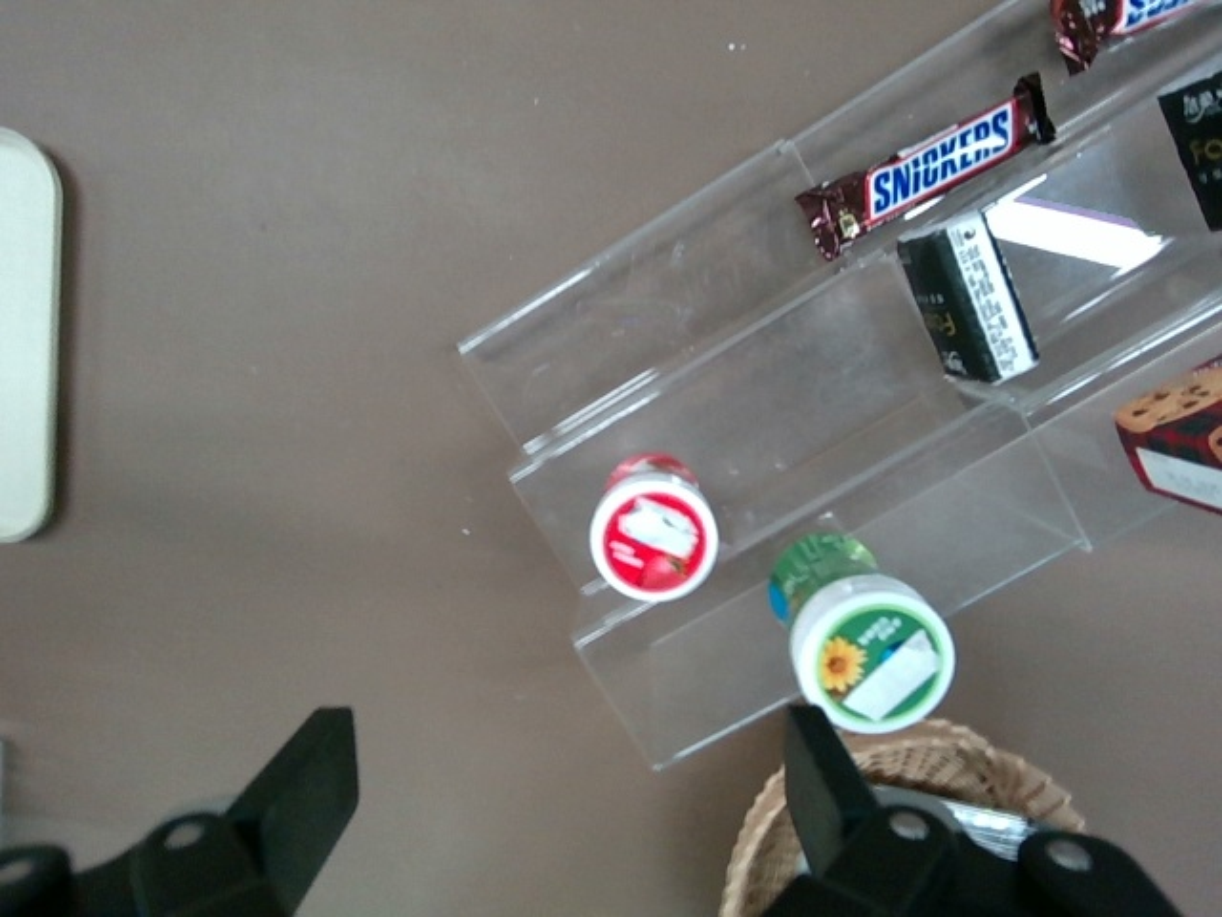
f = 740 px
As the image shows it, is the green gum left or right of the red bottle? right
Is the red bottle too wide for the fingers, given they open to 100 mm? nope
